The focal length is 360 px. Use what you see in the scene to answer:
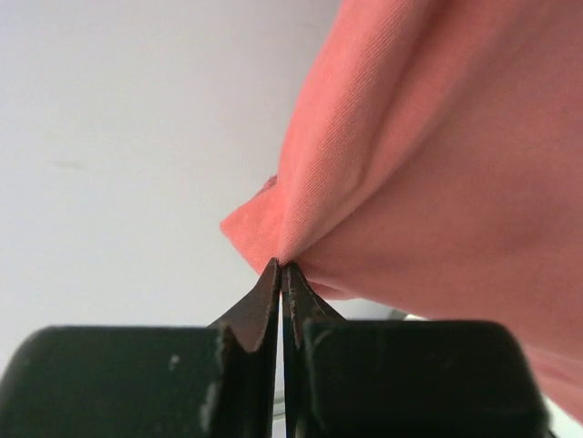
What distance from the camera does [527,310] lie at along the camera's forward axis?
0.176m

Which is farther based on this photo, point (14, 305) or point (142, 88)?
point (14, 305)

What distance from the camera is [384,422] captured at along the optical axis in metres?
0.028

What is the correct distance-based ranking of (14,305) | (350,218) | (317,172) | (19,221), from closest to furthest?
1. (317,172)
2. (350,218)
3. (19,221)
4. (14,305)

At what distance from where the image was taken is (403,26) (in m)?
0.124

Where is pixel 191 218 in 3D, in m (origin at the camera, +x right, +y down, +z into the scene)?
(-0.082, -0.002, 0.292)

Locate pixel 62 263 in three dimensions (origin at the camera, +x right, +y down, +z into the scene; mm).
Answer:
(-177, 32, 273)

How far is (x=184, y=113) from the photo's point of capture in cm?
23.8

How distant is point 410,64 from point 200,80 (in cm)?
14.1

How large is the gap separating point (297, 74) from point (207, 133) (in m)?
0.076

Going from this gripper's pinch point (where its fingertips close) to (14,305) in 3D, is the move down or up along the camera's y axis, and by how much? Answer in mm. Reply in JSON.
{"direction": "down", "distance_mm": 48}

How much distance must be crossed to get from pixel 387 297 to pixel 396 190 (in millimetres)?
52

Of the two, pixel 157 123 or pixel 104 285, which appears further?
pixel 104 285

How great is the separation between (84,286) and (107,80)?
6.80 inches

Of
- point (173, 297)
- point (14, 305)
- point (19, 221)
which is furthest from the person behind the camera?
point (173, 297)

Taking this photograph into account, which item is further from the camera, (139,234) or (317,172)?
(139,234)

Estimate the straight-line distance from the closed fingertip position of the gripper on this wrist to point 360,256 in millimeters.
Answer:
39

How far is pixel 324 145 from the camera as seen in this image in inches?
5.32

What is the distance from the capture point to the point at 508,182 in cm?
17.0

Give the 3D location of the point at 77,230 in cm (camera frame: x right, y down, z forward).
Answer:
(-15.8, 0.7, 26.0)

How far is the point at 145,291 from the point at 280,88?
21.3 centimetres

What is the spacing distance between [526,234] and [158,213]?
243 mm

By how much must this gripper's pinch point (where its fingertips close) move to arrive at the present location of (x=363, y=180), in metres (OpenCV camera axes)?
(0.033, -0.035, 0.001)

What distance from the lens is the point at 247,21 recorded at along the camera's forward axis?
217 millimetres

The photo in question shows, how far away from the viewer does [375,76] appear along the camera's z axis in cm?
12.8

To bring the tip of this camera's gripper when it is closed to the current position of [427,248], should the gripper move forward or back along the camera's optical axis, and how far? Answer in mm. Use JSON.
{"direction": "forward", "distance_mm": 22}

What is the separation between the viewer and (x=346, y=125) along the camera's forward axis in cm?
13.3
